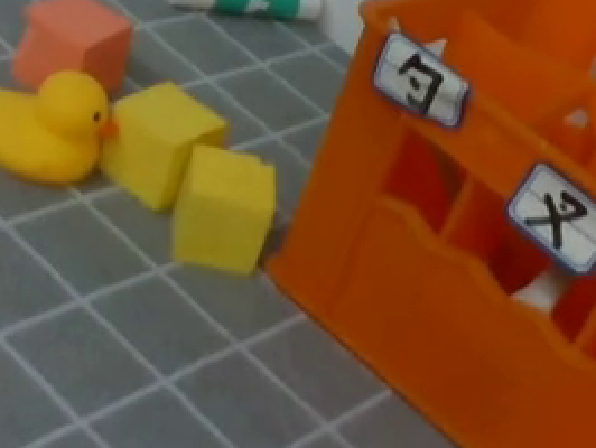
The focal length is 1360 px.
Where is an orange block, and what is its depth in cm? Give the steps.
Pixel: (75, 34)
Opposite edges: (23, 40), (131, 40)
Size in the image = 131 − 23 = 108 px
Actual size ≈ 4.6 cm
Depth = focal length × actual size / size in the image = 1360 × 4.6 / 108 = 57.9 cm
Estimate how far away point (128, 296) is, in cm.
50.1
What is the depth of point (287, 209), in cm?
58.0
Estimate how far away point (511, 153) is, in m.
0.45
